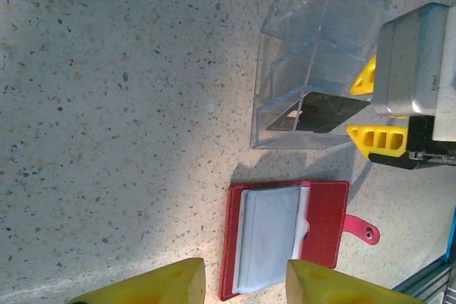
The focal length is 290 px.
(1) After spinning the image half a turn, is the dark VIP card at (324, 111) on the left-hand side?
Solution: yes
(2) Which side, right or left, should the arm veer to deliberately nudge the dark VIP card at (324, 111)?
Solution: right
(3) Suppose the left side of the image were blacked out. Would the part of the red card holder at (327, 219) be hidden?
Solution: no
